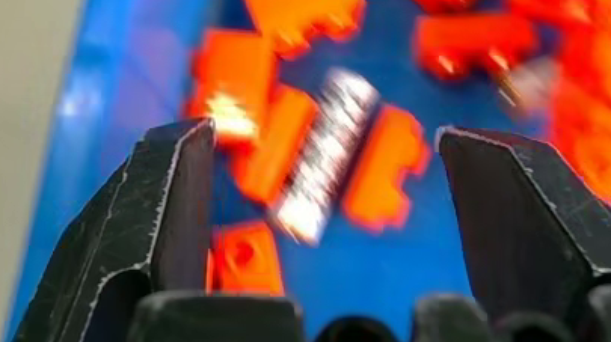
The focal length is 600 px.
the battery at (x=302, y=210) max extent: 4 cm.
distance from camera to the battery at (x=302, y=210): 15 cm.
